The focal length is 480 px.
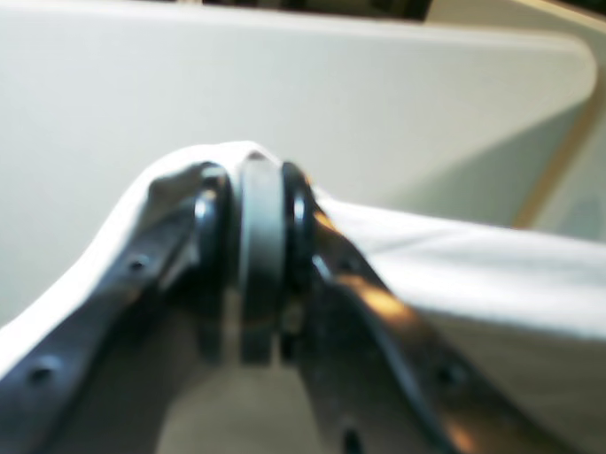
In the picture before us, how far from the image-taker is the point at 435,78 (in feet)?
1.600

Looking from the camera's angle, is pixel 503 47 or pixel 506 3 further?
pixel 506 3

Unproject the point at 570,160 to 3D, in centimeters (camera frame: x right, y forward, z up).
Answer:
(33.4, 65.3, 8.5)

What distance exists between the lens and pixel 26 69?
349 millimetres

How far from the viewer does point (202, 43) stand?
383 mm

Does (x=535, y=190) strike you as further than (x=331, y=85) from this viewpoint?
Yes

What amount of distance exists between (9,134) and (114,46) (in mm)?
119

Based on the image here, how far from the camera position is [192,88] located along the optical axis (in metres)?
0.405

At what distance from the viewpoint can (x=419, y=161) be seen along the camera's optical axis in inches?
21.54

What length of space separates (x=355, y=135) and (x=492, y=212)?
0.246 meters

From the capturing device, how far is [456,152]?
557 mm

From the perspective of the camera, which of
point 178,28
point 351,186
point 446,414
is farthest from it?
point 351,186

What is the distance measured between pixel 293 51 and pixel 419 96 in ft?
0.476

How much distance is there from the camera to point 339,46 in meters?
0.429

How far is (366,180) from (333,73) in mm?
133

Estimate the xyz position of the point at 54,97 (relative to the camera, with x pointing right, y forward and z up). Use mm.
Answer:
(-202, 369, 106)

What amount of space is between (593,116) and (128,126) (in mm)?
545

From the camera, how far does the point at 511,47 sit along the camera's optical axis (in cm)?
50.0

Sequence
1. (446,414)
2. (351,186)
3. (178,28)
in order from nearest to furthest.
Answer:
(446,414), (178,28), (351,186)

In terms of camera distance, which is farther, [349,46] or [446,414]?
[349,46]

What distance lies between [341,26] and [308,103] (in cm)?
7.2

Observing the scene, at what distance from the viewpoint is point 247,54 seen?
402mm

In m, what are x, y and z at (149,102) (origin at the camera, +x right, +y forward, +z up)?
(-0.133, 0.400, 0.108)
